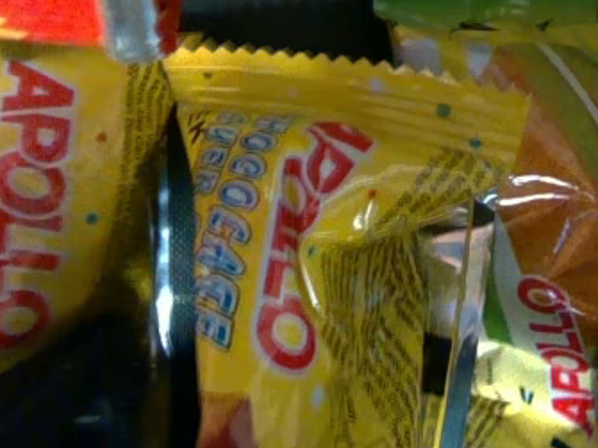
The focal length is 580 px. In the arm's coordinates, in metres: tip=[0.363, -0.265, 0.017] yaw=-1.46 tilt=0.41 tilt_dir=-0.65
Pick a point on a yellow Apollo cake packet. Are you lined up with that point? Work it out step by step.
Yellow Apollo cake packet: pixel (4, 240)
Where the gripper would land: (356, 345)
Error right in the picture ~ -0.045 m
Error up in the picture ~ 0.026 m
Picture right, in the arm's axes = (cos(yaw), sin(yaw)) = (cos(-1.46), sin(-1.46)) = (0.111, -0.994)
Picture up, in the arm's axes = (-sin(yaw), cos(yaw)) = (0.994, 0.111)
Move = error right * picture right + error up * picture up = -0.045 * (0.111, -0.994) + 0.026 * (0.994, 0.111) = (0.021, 0.048) m
Goal = tip + move = (0.363, -0.265) + (0.021, 0.048) = (0.384, -0.217) m
Length of the move = sqrt(0.021**2 + 0.048**2) = 0.052 m
Lined up (within 0.02 m)? 0.052 >= 0.02, so no
